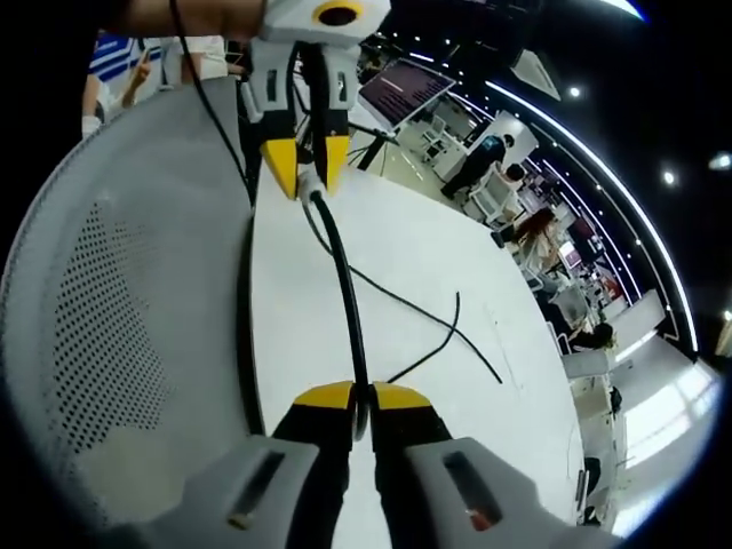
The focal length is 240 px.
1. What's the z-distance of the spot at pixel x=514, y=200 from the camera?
90.3 inches
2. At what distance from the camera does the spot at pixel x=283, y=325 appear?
11.4 inches
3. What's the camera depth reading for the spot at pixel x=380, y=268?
17.9 inches
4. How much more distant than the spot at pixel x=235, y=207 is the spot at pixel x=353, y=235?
6.8 inches
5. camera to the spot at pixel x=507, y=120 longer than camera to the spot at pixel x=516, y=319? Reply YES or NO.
YES
